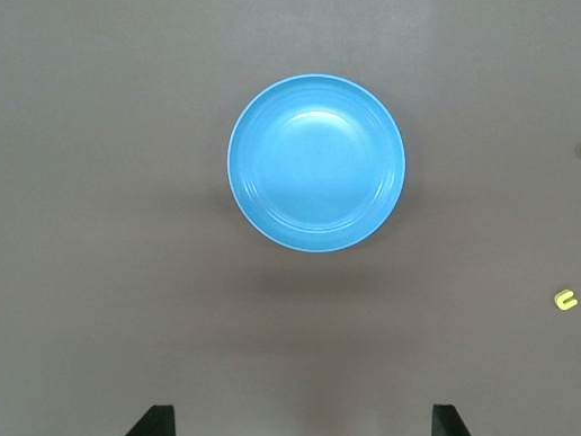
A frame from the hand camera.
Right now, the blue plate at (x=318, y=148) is 377 mm from the gripper tips.
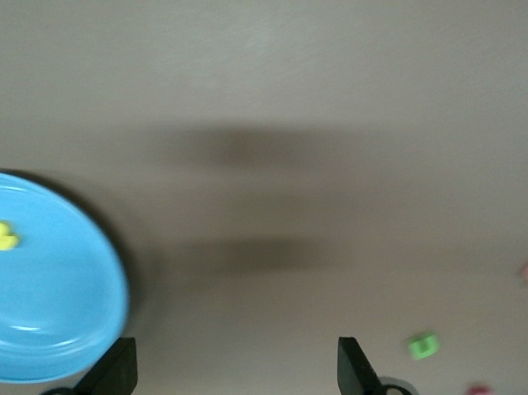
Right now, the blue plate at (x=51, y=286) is 219 mm from the gripper tips.
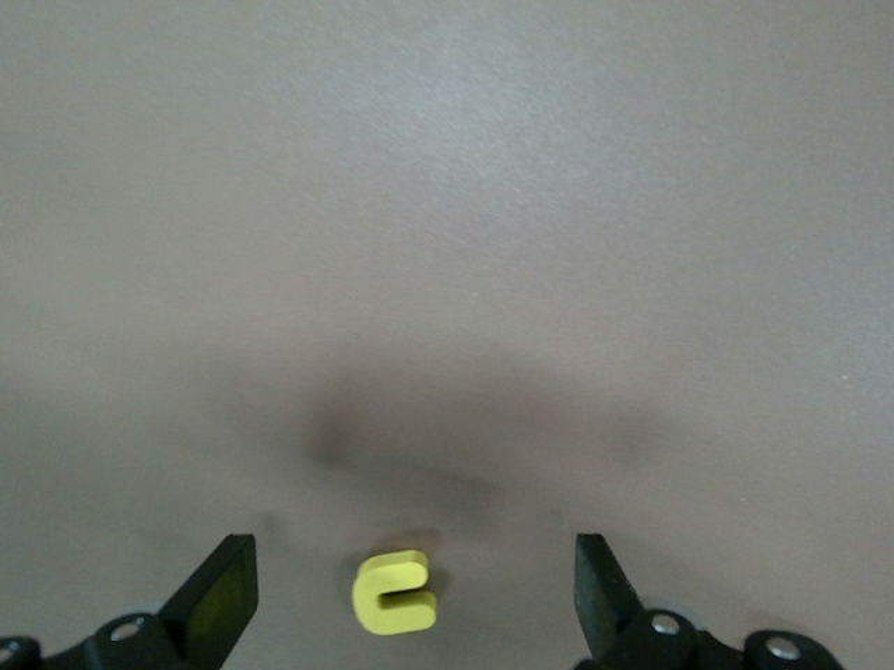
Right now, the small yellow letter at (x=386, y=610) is 24 mm from the gripper tips.
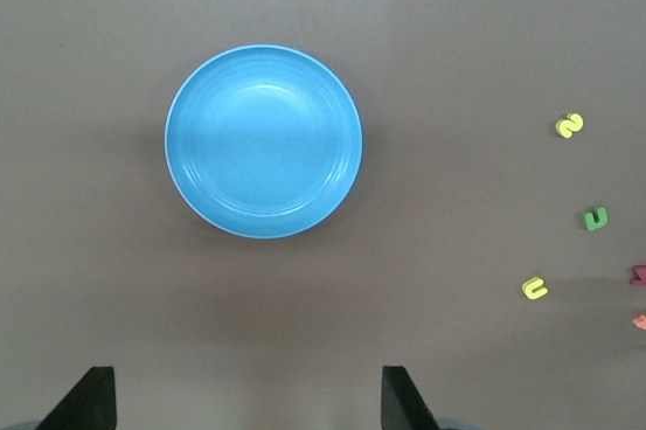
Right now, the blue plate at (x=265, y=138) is 332 mm from the gripper tips.
